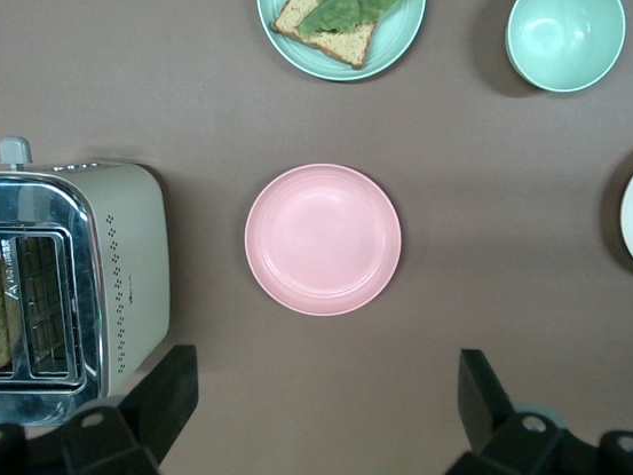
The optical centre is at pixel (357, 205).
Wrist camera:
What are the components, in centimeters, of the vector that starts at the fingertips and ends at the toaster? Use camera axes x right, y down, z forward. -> [-24.5, -3.3, 23.7]
